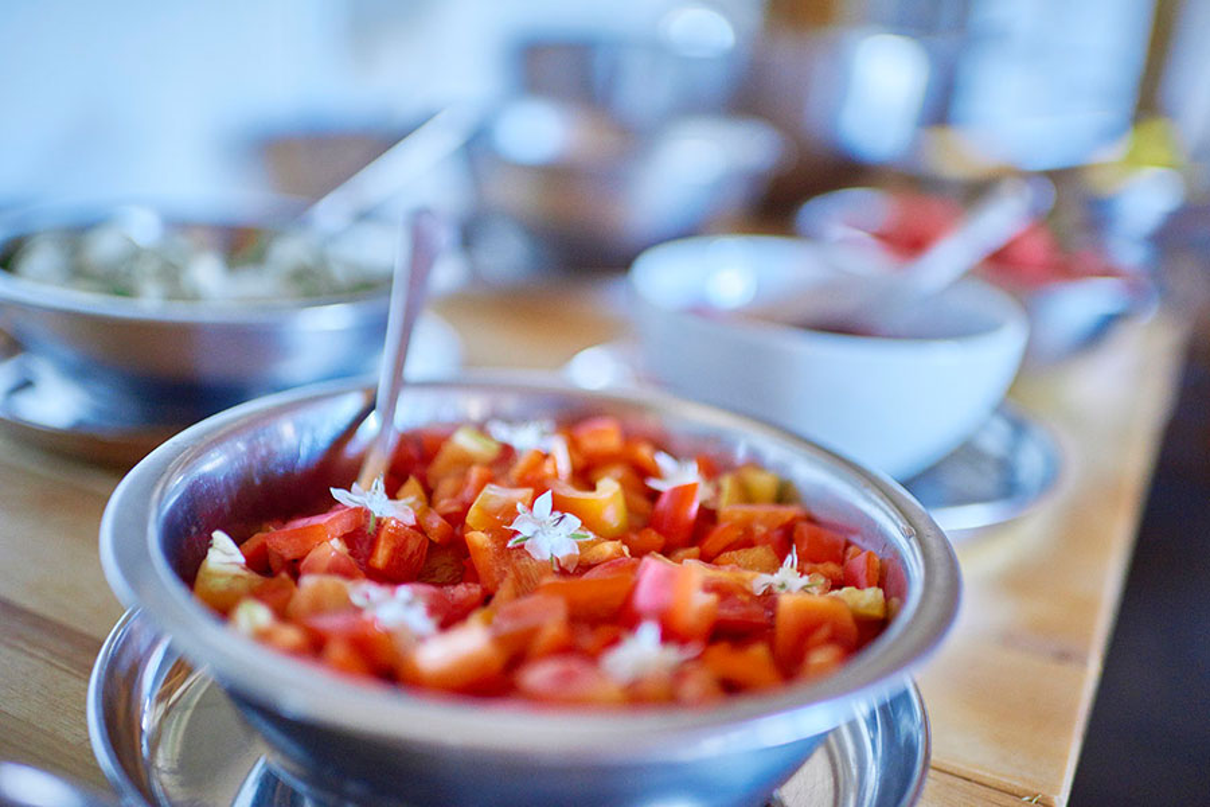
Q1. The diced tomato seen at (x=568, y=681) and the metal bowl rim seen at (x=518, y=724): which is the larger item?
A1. The metal bowl rim

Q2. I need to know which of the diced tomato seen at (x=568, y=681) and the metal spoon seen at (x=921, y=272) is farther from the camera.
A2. The metal spoon

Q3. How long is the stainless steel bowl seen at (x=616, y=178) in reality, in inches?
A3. 7.6 inches

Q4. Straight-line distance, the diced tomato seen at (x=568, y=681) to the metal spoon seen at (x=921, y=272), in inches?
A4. 14.5 inches

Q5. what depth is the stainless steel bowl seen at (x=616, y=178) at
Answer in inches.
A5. 34.1 inches

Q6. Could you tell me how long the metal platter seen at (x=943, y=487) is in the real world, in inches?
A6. 8.9 inches

